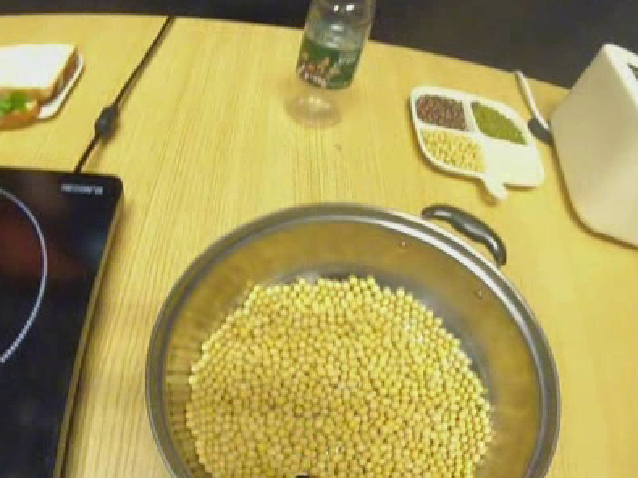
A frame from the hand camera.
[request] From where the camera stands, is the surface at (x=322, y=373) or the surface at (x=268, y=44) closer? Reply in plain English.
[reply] The surface at (x=322, y=373) is closer to the camera.
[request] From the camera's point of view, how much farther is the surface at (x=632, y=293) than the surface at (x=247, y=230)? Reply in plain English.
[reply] My estimate is 13.9 cm.
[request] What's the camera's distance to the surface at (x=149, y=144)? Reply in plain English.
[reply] Approximately 46.6 cm.
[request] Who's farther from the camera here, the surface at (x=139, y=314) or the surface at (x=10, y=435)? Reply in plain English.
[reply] The surface at (x=139, y=314).
